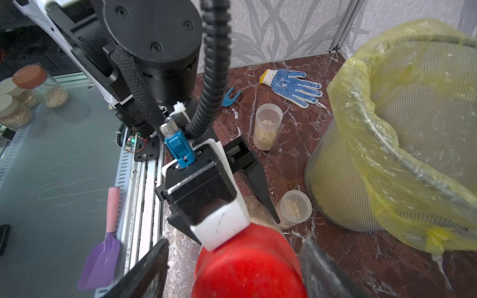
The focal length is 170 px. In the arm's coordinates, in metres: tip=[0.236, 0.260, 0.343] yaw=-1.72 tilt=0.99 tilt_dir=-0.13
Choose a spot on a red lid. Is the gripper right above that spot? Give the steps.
Red lid: pixel (252, 267)
Where the gripper would land: (233, 245)
Error right in the picture: about 0.009 m
Error up in the picture: about -0.009 m
Picture right, in the arm's axes = (cos(yaw), sin(yaw)) = (cos(-1.72), sin(-1.72)) = (-0.149, -0.989)
Picture up, in the arm's axes = (-sin(yaw), cos(yaw)) = (0.989, -0.149)
Move = error right * picture right + error up * picture up = 0.009 * (-0.149, -0.989) + (-0.009) * (0.989, -0.149) = (-0.010, -0.008) m
New position = tip + move = (0.236, 0.260) + (-0.010, -0.008) = (0.226, 0.252) m
Distance to move = sqrt((-0.010)^2 + (-0.008)^2) = 0.013 m
Lined up (within 0.02 m)? 0.013 < 0.02, so yes
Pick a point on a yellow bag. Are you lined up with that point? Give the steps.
Yellow bag: pixel (408, 78)
Where the gripper would land: (233, 245)
Error right in the picture: about 0.310 m
Error up in the picture: about 0.257 m
Picture right, in the arm's axes = (cos(yaw), sin(yaw)) = (cos(-1.72), sin(-1.72)) = (-0.149, -0.989)
Picture up, in the arm's axes = (-sin(yaw), cos(yaw)) = (0.989, -0.149)
Move = error right * picture right + error up * picture up = 0.310 * (-0.149, -0.989) + 0.257 * (0.989, -0.149) = (0.208, -0.345) m
New position = tip + move = (0.236, 0.260) + (0.208, -0.345) = (0.444, -0.085) m
Distance to move = sqrt(0.208^2 + (-0.345)^2) = 0.403 m
Lined up (within 0.02 m)? 0.403 >= 0.02, so no
